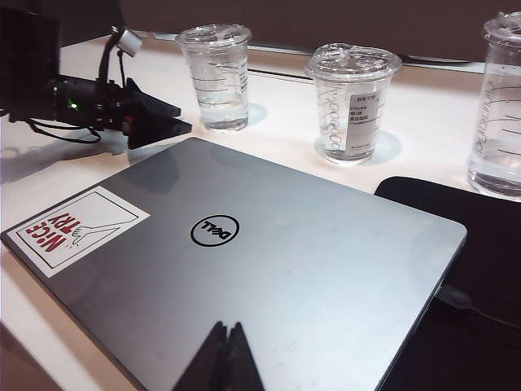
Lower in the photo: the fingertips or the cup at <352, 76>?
The fingertips

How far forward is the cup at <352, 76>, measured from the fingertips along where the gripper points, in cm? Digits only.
29.4

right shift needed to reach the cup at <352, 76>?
Yes

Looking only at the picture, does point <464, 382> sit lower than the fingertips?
Yes

